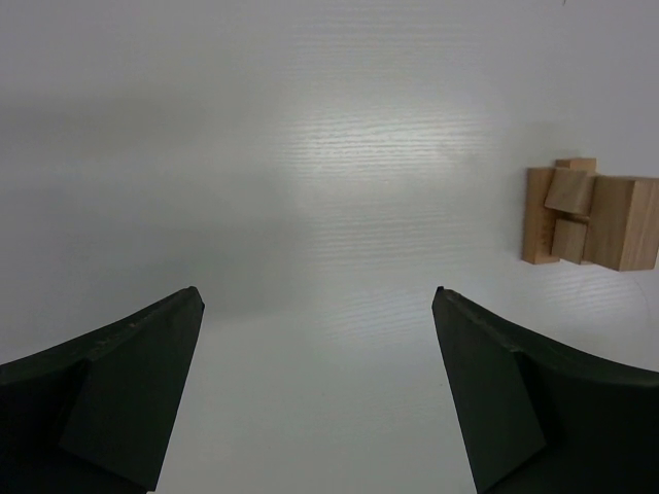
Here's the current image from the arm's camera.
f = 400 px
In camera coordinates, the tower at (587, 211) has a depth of 10.9 inches.
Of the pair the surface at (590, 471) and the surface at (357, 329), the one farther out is the surface at (357, 329).
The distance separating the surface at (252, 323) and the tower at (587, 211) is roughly 9.8 inches.
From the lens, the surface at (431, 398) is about 13.4 inches away.
